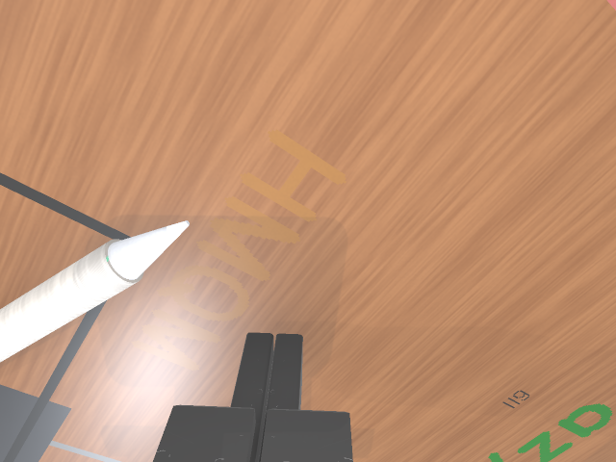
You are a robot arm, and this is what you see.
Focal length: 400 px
Check whether the distance from the camera to the marker at (81,287) is below 7.3 inches. yep
Which is nearer in depth, the spot at pixel (79,71) or the spot at pixel (612,428)? spot at pixel (79,71)
Depth reading at the spot at pixel (440,92) in inches? Digits only. 3.5
Distance of the spot at pixel (304,87) from the lens in inches? Digits only. 3.4
Guess how far the spot at pixel (388,294) is from the lens. (in inches) Digits only. 4.6
Depth comparison between the spot at pixel (261,100) and the spot at pixel (526,372): which is farther? spot at pixel (526,372)
